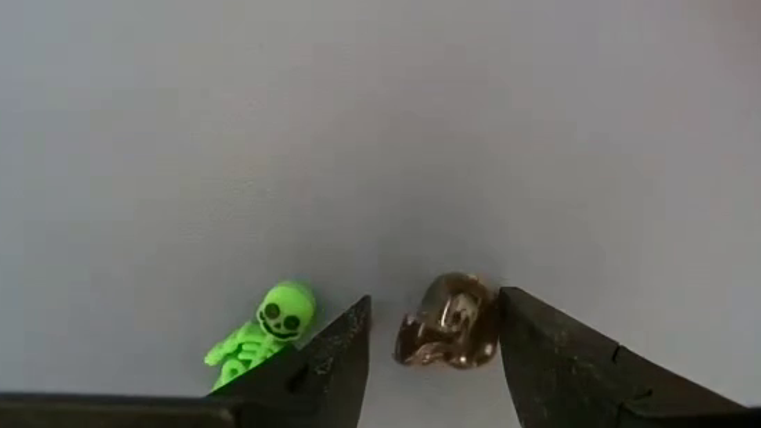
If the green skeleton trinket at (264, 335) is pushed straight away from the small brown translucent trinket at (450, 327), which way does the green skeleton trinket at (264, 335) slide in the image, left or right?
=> left
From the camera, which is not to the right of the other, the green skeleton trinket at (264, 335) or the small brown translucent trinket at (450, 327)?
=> the green skeleton trinket
